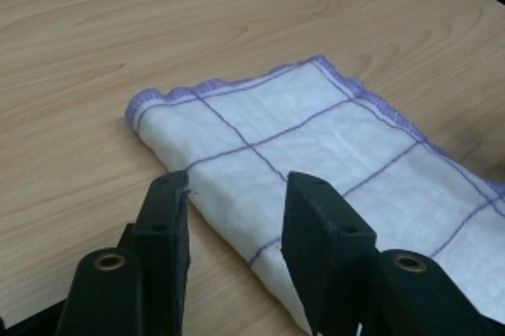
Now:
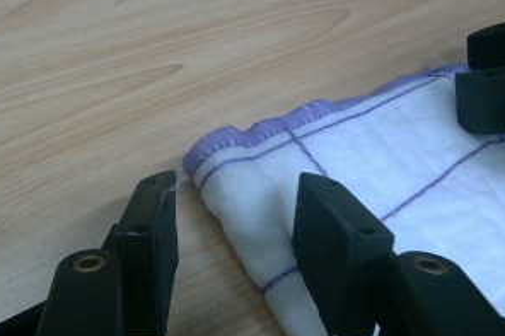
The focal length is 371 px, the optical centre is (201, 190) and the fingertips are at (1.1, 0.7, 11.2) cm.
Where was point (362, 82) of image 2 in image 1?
[252, 71]
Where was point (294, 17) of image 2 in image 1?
[207, 32]
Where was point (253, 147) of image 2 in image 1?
[171, 101]
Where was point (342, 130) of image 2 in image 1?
[232, 96]
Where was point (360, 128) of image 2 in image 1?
[246, 96]
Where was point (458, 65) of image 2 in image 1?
[319, 59]
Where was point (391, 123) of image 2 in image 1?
[268, 93]
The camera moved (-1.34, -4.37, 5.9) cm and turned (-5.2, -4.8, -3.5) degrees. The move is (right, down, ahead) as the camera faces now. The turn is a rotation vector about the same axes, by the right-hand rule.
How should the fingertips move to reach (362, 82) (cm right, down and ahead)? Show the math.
Match in image 1: (252, 71)
Lens distortion: small
Without the rotation = (252, 71) rotated by (5.2, 4.8, 3.5) degrees = (295, 35)
Disparity in x = 295 - 362 = -67 px
Pixels from centre = 295 - 201 = 94 px
Depth = (focal length * move right - pixels from centre * move ahead) / disparity = (371 * (-1.34) - 94 * 5.9) / (-67) = (-497.14 - 554.6) / (-67) = -1051.74 / (-67) = 15.7 cm
Right of the camera = (x - centre x) * depth / focal length = (362 - 201) * 15.7 / 371 = 6.8 cm
Down from the camera = (y - centre y) * depth / focal length = (82 - 190) * 15.7 / 371 = -4.6 cm
Offset = (right, down, depth) - fingertips = (6.8, -4.6, 15.7) - (1.1, 0.7, 11.2) = (5.7, -5.3, 4.5) cm
Between the fingers? no
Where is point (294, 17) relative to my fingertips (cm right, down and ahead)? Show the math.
Match in image 1: (207, 32)
Lens distortion: small
Without the rotation = (207, 32) rotated by (5.2, 4.8, 3.5) degrees = (250, -9)
Disparity in x = 250 - 294 = -44 px
Pixels from centre = 250 - 201 = 49 px
Depth = (focal length * move right - pixels from centre * move ahead) / disparity = (371 * (-1.34) - 49 * 5.9) / (-44) = (-497.14 - 289.1) / (-44) = -786.24 / (-44) = 17.9 cm
Right of the camera = (x - centre x) * depth / focal length = (294 - 201) * 17.9 / 371 = 4.5 cm
Down from the camera = (y - centre y) * depth / focal length = (17 - 190) * 17.9 / 371 = -8.3 cm
Offset = (right, down, depth) - fingertips = (4.5, -8.3, 17.9) - (1.1, 0.7, 11.2) = (3.4, -9.0, 6.7) cm
Between the fingers? no
